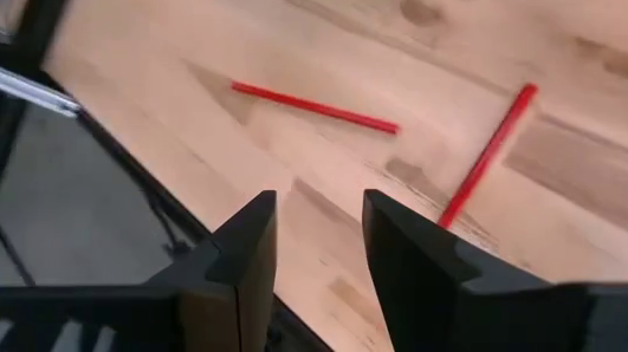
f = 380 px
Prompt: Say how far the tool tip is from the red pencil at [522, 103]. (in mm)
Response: roughly 196 mm

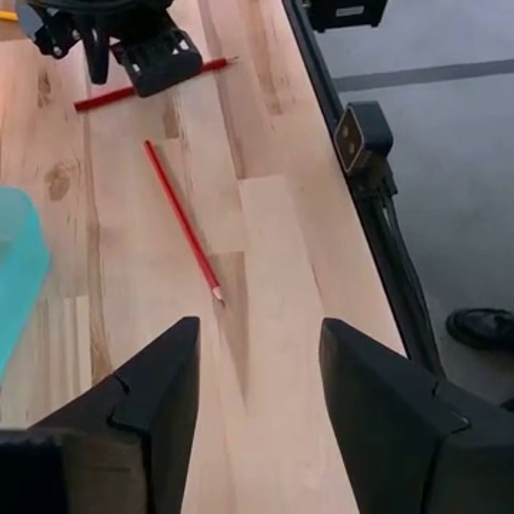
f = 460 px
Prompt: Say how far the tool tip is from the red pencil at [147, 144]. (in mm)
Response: roughly 345 mm

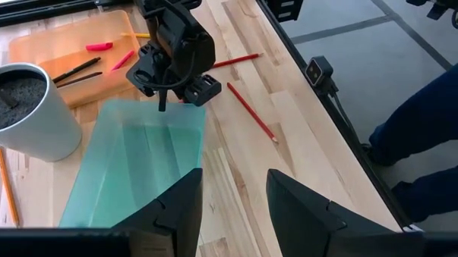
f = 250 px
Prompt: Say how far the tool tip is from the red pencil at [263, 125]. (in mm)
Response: roughly 386 mm

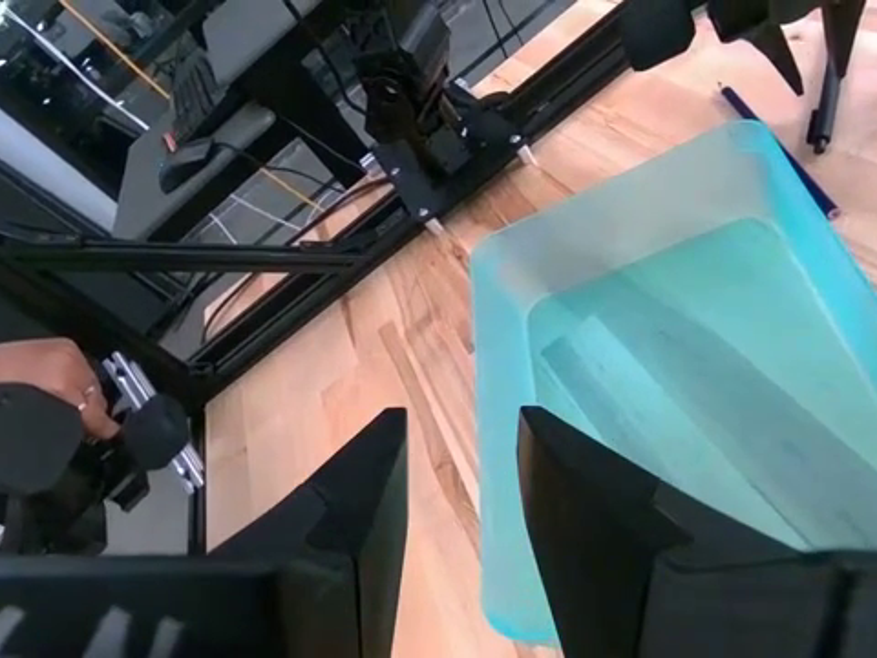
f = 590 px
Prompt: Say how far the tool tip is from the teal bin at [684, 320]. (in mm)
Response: roughly 297 mm

